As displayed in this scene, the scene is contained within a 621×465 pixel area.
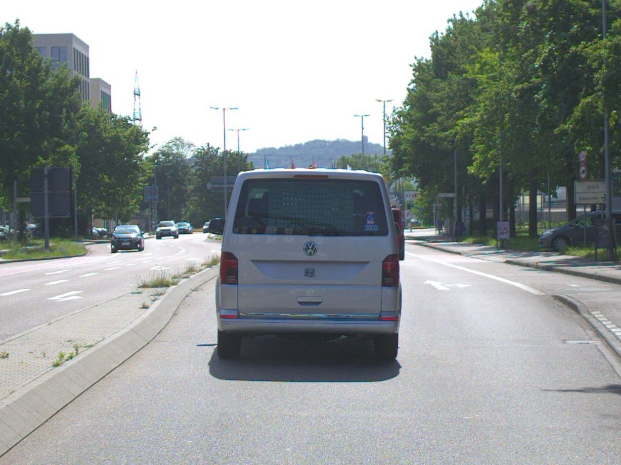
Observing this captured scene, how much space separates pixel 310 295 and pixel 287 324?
345 millimetres

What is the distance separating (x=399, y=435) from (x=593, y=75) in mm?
46336

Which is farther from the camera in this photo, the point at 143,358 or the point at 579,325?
the point at 579,325

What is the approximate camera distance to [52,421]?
39.7 feet

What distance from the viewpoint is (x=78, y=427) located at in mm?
12170

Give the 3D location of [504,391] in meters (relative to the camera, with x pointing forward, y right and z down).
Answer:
(14.98, 1.68, 1.37)

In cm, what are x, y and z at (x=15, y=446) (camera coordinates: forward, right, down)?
(1075, -183, 132)

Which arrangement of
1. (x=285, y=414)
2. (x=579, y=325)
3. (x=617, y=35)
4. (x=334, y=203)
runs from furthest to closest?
1. (x=617, y=35)
2. (x=579, y=325)
3. (x=334, y=203)
4. (x=285, y=414)

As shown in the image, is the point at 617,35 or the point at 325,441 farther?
the point at 617,35

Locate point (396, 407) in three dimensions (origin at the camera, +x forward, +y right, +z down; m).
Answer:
(13.70, 0.68, 1.37)

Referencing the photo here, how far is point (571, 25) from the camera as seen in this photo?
186 feet

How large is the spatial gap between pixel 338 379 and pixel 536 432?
3.89 m

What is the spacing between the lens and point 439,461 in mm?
10763

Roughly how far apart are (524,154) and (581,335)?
5788cm

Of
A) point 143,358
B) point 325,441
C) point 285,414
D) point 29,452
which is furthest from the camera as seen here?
point 143,358

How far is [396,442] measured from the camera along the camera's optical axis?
11626 mm

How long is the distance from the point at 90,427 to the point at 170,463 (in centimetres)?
180

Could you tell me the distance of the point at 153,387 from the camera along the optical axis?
15.1 meters

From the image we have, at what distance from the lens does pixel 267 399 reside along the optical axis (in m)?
14.2

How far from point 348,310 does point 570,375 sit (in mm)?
2309

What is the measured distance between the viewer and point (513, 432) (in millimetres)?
12376

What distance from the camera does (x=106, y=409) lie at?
13.2 m

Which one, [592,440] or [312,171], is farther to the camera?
[312,171]
